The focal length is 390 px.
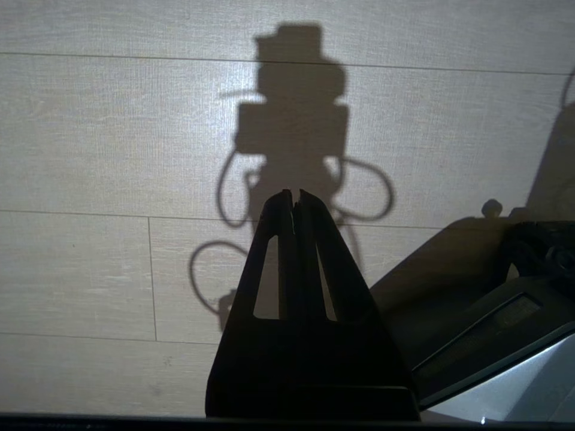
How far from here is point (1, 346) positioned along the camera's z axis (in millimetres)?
560

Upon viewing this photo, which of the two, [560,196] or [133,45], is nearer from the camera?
[133,45]

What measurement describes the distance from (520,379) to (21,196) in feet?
1.90

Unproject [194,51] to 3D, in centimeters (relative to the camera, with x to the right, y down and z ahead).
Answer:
(-10.8, -19.0, 44.6)

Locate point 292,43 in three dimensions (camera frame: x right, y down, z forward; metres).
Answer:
(0.005, -0.197, 0.450)

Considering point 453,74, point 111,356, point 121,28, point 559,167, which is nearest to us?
point 121,28

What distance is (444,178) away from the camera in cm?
51.0

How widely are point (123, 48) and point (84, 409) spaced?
554 millimetres

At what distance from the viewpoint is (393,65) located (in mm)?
463

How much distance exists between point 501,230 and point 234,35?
0.42 metres

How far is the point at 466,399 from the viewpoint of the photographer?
316 millimetres

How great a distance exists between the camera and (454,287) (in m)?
0.56

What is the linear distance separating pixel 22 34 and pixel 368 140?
1.401ft

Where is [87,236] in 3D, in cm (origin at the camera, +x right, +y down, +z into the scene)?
(-27.3, 2.8, 51.0)

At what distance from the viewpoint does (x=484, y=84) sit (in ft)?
1.56

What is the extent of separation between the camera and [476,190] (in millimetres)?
517

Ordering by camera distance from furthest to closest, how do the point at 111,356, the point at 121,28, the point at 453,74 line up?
1. the point at 111,356
2. the point at 453,74
3. the point at 121,28

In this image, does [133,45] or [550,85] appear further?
[550,85]

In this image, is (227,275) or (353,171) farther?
(227,275)

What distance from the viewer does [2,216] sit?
0.50 m

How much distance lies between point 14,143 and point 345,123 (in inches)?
16.41

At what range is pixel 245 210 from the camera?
50.9 cm

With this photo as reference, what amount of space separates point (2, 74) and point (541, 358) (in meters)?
0.61
